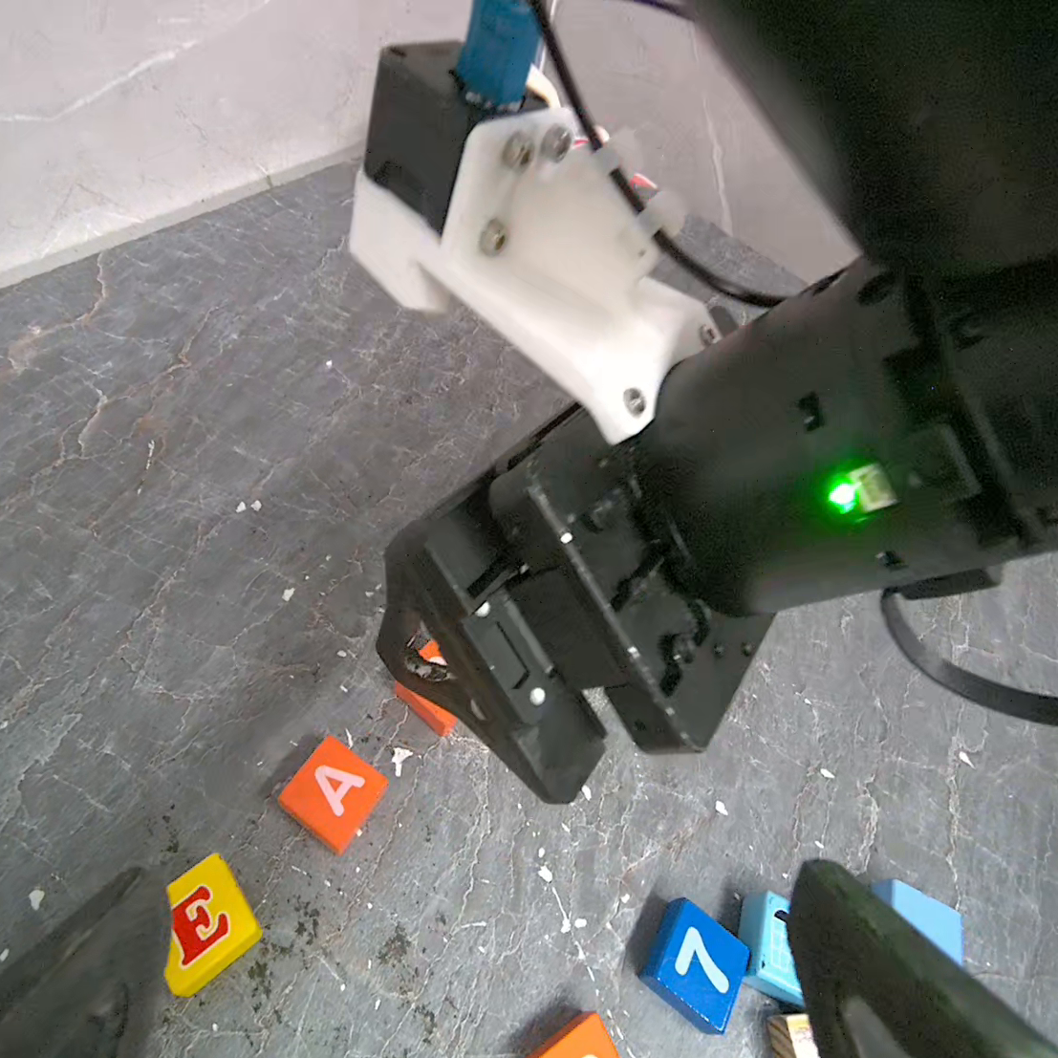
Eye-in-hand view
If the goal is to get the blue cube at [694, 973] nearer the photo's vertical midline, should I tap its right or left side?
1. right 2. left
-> 1
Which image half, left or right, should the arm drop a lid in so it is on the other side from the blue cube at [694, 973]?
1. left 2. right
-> 1
